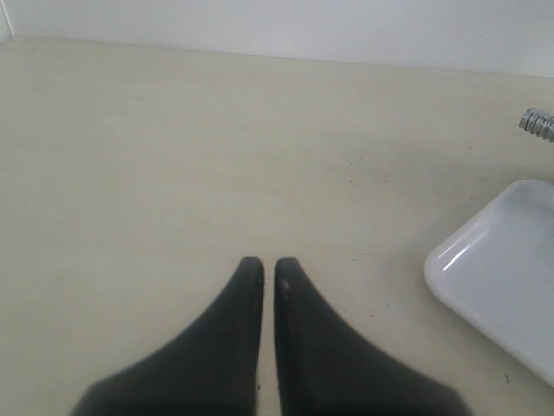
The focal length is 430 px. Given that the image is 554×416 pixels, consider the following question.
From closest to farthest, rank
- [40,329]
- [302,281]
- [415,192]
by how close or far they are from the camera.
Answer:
[302,281] → [40,329] → [415,192]

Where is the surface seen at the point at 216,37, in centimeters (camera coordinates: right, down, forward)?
(-8.7, -24.5, 61.0)

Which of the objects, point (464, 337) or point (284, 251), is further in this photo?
point (284, 251)

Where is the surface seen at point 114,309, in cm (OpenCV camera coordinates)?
(-11.4, 7.1, 30.6)

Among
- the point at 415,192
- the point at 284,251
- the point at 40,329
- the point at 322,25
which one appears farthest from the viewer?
the point at 322,25

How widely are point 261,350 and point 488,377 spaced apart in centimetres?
24.6

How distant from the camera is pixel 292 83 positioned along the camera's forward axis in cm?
57.0

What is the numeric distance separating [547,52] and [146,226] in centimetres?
57.5

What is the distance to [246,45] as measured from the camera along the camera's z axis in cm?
61.4

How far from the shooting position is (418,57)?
60.5 centimetres

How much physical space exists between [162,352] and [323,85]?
1.776 feet

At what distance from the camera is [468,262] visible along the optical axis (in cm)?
35.3

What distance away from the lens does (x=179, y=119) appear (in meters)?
0.49

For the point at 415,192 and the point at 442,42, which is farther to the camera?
the point at 442,42

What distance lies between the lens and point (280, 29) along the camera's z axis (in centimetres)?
59.3

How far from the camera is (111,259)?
1.112ft

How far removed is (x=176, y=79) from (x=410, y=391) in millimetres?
563

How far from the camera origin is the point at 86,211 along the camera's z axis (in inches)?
14.79

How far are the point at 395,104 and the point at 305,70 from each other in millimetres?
139

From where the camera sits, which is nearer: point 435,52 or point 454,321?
point 454,321

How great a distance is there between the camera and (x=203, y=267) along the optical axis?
336mm

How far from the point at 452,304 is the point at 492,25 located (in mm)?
428

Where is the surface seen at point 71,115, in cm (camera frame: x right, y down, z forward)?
(-23.3, -10.5, 48.7)
